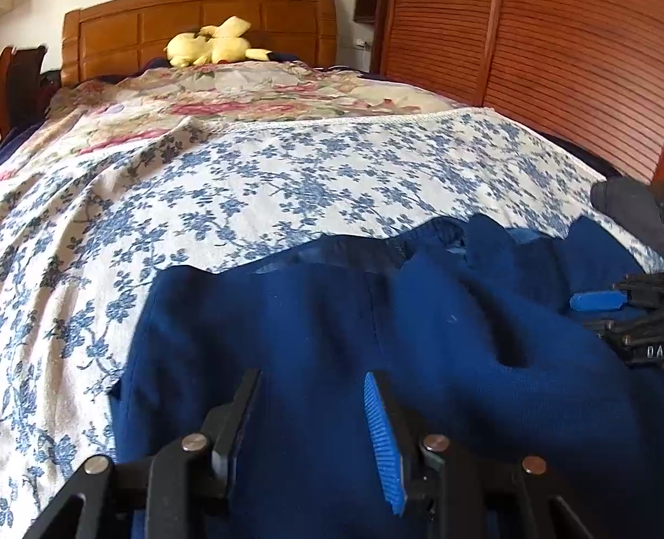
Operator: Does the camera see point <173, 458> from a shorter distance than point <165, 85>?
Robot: Yes.
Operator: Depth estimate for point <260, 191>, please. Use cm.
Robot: 37.6
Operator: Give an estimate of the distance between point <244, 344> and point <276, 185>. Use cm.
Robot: 26.0
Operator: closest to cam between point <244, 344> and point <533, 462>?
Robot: point <533, 462>
